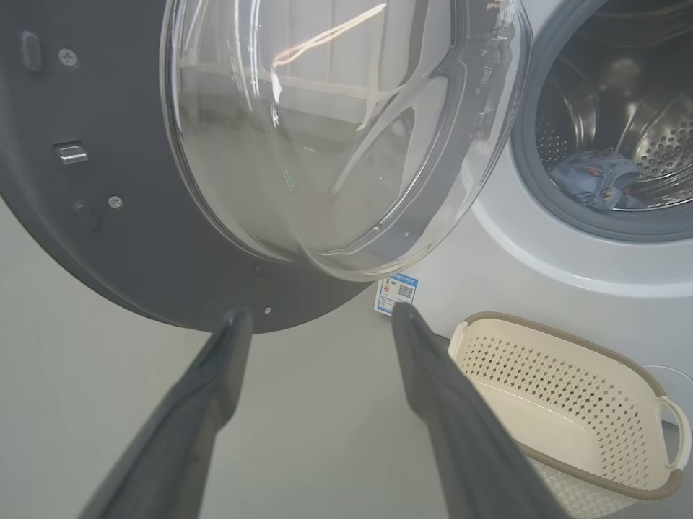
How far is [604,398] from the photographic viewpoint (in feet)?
1.777

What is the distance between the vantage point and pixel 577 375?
21.76 inches

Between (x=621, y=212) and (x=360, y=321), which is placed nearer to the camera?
(x=621, y=212)

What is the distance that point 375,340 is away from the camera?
2.097ft

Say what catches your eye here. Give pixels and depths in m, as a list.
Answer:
- cream basket (577, 411): 0.556 m
- white washing machine (628, 303): 0.488 m

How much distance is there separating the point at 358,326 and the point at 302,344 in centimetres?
11.0

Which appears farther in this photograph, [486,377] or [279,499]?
[486,377]

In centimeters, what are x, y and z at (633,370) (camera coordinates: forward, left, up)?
(50.4, -40.6, -15.7)

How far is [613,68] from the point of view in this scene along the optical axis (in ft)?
1.323

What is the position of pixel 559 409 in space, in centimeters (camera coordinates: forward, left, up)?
(55.9, -33.3, -23.4)

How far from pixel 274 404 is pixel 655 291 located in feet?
1.793

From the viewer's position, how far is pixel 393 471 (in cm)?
46.3

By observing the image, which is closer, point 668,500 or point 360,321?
point 668,500

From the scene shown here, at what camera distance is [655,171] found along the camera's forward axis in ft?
1.487

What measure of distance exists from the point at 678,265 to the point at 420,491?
0.433 meters

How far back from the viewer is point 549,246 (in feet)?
1.664

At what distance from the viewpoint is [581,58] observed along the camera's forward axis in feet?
1.303

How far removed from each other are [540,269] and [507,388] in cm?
20.6
